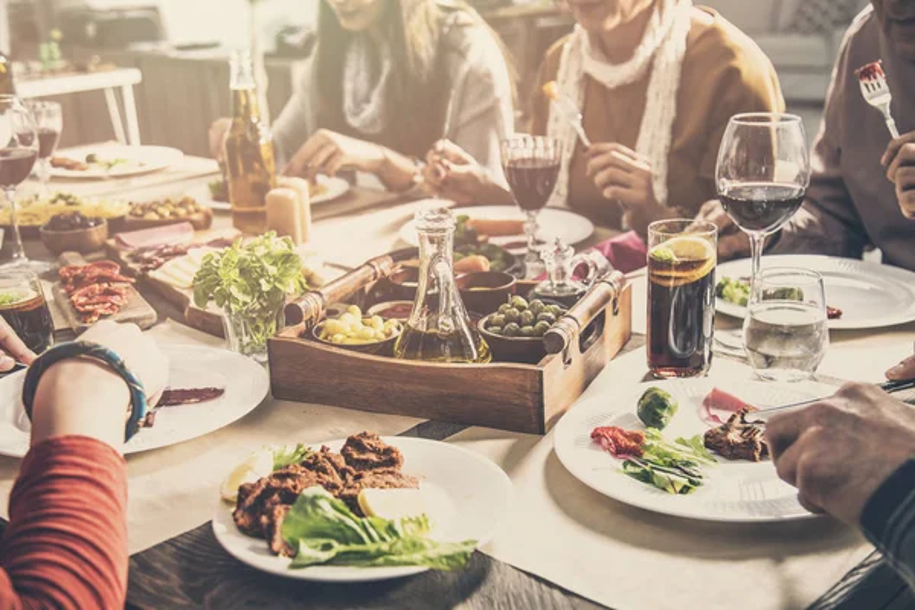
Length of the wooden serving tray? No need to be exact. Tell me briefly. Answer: 0.3m or so.
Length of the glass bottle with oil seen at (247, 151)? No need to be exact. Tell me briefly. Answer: 0.3m or so.
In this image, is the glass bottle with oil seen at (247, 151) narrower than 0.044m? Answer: no
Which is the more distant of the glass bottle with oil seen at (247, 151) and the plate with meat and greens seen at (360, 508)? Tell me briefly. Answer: The glass bottle with oil is further away.
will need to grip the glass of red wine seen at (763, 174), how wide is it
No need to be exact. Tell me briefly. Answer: It's about 0.1m across.
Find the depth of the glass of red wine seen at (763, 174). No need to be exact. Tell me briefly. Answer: About 1.6m.
